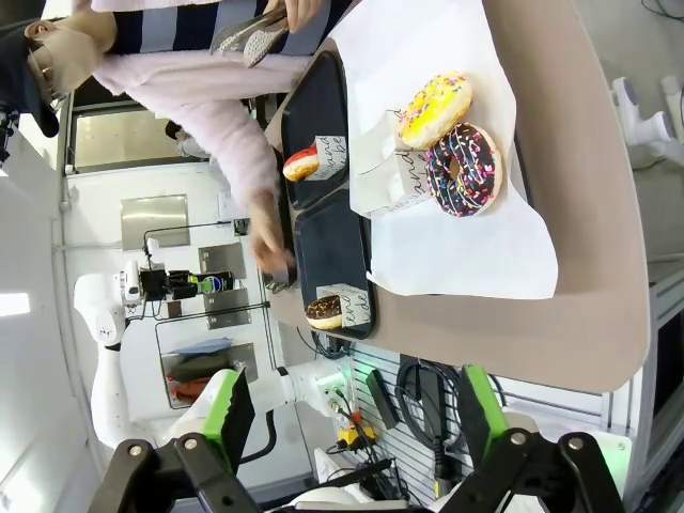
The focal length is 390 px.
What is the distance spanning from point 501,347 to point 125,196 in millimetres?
2975

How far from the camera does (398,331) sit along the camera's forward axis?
55.6 centimetres

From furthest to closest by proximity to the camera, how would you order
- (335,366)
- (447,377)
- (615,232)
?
(335,366)
(447,377)
(615,232)

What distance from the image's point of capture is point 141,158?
2.716m

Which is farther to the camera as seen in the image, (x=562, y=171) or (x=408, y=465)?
(x=408, y=465)

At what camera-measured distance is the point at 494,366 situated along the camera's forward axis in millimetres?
385

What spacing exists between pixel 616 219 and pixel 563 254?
2.38 inches

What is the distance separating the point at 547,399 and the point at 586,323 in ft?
0.446

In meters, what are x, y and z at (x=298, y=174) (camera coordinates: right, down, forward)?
(-0.064, -0.159, 0.646)

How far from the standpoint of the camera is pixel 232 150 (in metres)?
0.794

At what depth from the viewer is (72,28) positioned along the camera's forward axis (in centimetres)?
50.8

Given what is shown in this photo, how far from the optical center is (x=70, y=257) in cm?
257.1

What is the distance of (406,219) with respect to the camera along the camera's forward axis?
17.32 inches

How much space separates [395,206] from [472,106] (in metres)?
0.156

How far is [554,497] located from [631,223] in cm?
24.5

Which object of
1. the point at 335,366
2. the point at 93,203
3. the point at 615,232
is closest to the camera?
the point at 615,232

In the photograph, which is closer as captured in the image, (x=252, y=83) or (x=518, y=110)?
(x=518, y=110)

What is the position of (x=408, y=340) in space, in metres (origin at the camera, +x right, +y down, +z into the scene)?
(0.101, 0.100, 0.532)

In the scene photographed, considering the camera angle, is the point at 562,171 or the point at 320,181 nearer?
the point at 562,171

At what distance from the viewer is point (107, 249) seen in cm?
265.0

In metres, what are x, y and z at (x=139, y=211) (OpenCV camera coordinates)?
(-1.492, -0.436, 2.683)

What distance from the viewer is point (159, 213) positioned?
272.9cm

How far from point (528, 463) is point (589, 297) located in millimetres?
254
